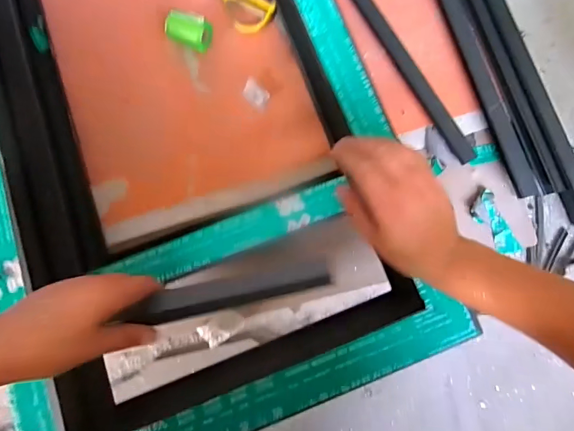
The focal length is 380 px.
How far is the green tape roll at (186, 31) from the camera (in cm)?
58.1
